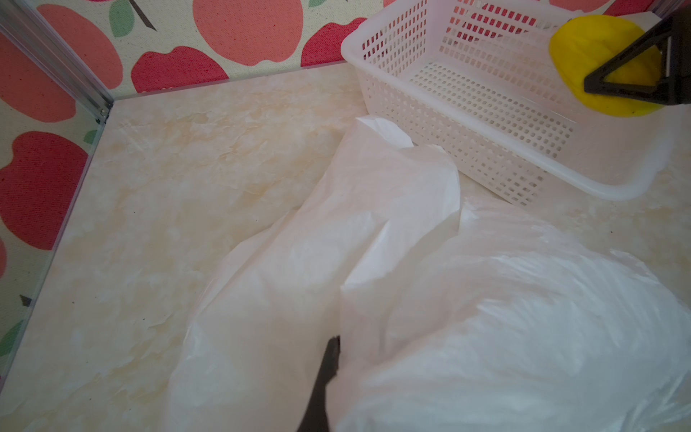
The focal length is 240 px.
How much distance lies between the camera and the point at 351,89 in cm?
44.7

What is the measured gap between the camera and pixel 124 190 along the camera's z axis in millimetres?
368

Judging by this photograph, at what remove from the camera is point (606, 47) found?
9.80 inches

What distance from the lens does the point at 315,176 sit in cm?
36.3

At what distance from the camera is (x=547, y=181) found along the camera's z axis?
24.0cm

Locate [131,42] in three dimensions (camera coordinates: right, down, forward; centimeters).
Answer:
(-37.3, -28.2, 43.1)

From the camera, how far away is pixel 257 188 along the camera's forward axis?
0.36 meters

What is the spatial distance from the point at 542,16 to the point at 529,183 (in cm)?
25.8

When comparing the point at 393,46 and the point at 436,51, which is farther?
the point at 436,51

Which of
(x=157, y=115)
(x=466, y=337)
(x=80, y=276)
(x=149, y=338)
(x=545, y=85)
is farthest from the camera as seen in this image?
(x=157, y=115)

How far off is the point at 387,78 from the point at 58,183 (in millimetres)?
550

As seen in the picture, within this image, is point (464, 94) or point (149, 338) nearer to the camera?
point (149, 338)

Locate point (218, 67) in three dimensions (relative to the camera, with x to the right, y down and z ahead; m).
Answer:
(-0.246, -0.273, 0.491)

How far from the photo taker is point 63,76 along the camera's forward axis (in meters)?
0.43

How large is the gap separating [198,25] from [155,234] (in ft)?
1.16

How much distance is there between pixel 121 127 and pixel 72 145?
10.3 centimetres

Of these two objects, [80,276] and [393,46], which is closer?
[80,276]

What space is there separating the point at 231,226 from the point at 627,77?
1.493 feet

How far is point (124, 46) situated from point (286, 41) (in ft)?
0.94

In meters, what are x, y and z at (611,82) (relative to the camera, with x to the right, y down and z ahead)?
(0.264, -0.117, 0.235)

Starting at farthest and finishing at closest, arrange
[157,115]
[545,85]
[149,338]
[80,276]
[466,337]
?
[157,115], [545,85], [80,276], [149,338], [466,337]

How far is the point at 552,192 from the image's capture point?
24.7 cm

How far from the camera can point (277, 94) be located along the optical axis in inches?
17.71
